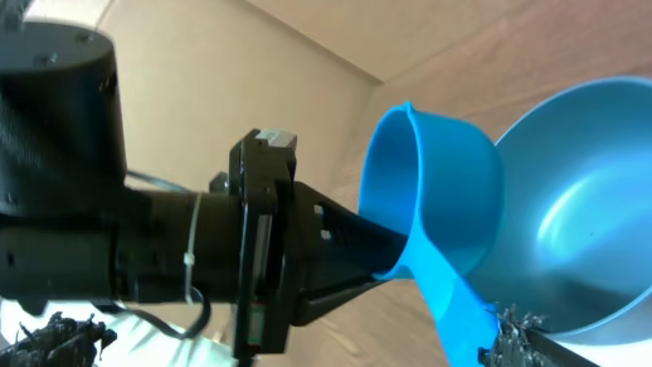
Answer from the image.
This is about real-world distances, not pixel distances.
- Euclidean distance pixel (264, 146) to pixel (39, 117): 4.0 inches.
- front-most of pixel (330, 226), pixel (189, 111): Pixel (330, 226).
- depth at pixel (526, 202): 13.3 inches.
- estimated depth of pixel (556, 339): 8.6 inches.
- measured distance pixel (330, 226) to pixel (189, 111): 32.2 inches.
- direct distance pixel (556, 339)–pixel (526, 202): 5.7 inches.
